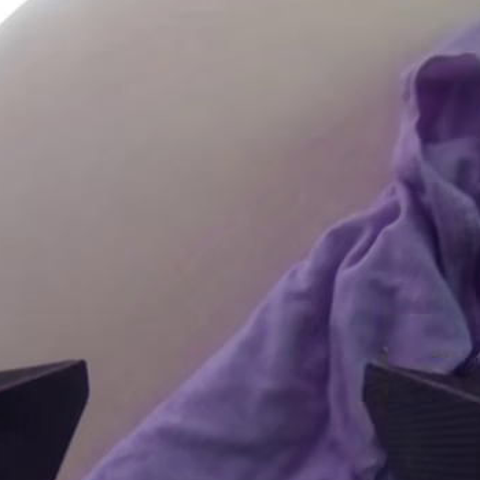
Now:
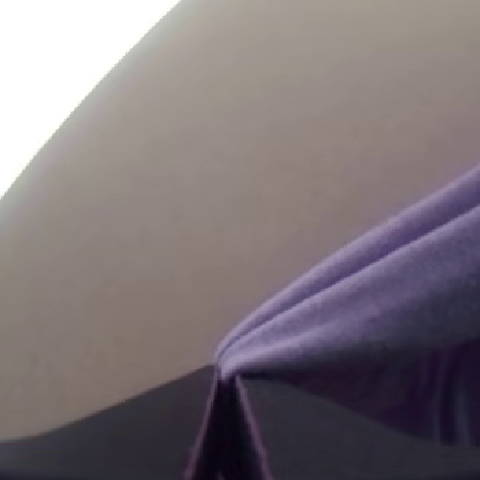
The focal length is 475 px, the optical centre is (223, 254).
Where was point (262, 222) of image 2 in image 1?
hidden
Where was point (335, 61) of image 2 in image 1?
[117, 175]
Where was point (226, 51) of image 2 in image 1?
[3, 137]
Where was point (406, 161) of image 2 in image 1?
[179, 341]
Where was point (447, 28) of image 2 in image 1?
[270, 138]
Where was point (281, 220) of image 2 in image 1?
hidden
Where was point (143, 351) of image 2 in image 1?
out of view
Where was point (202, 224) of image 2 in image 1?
out of view
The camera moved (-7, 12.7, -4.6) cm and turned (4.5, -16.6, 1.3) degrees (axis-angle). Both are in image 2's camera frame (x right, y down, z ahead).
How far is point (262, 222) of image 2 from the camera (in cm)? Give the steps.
In image 1: hidden, so can't triangulate
Depth by eye ~ 32.0 cm
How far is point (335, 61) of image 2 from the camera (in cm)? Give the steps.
In image 1: (117, 175)
Lens distortion: too large to triangulate
Depth by eye ~ 34.4 cm
